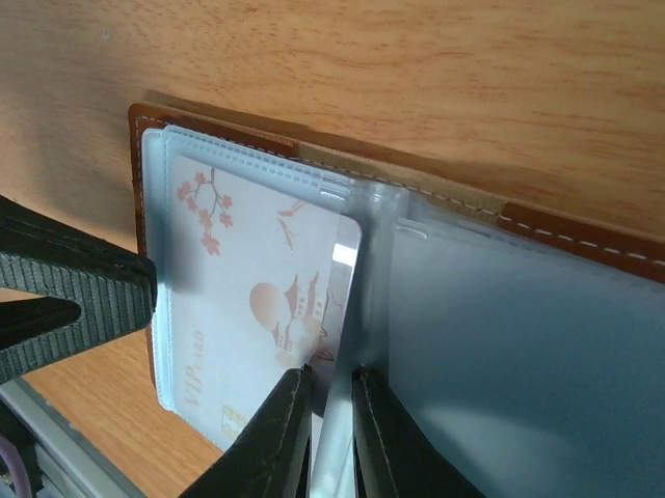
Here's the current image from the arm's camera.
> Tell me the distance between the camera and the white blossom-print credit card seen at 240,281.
9.8 cm.
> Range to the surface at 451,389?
7.4 cm.
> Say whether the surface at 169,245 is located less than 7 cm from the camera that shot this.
No.
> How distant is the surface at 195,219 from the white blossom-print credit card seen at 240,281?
1.9 cm.
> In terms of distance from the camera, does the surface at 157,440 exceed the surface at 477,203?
Yes.
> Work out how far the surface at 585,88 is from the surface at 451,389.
5.4 cm.
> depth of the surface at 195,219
10.0 cm.
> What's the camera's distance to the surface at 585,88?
6.0 cm.
